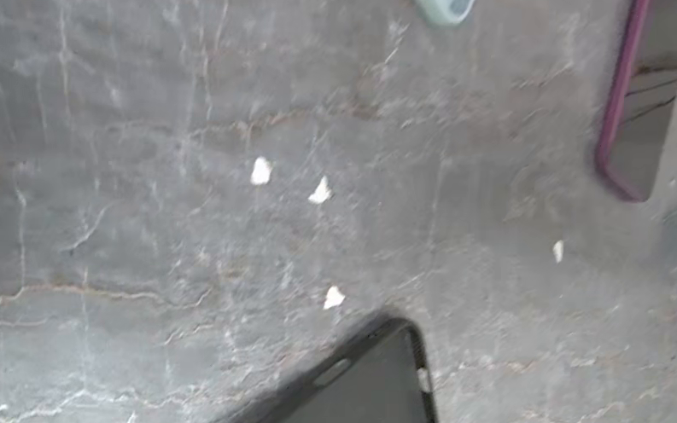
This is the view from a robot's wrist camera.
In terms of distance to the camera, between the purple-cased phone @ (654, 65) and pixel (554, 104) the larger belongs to the purple-cased phone @ (654, 65).
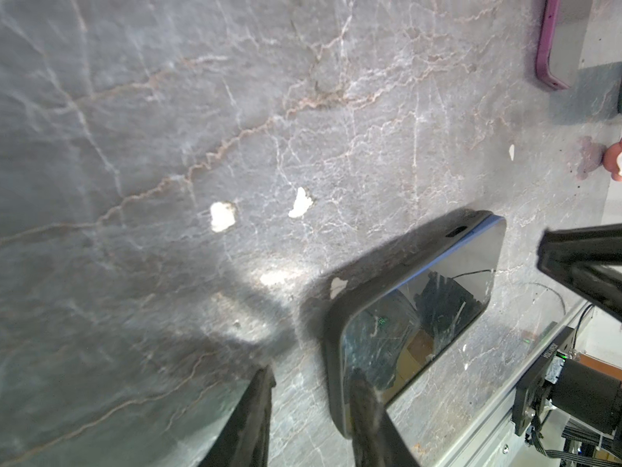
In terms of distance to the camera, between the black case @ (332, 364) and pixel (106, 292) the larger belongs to the black case @ (332, 364).
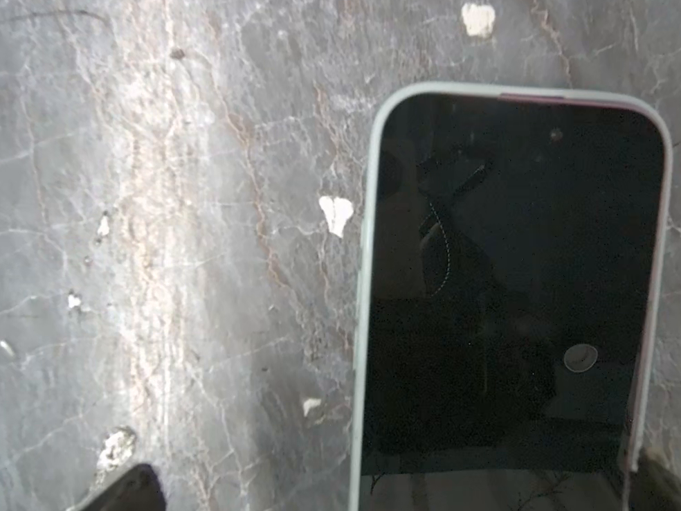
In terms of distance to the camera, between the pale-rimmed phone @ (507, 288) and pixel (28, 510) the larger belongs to pixel (28, 510).
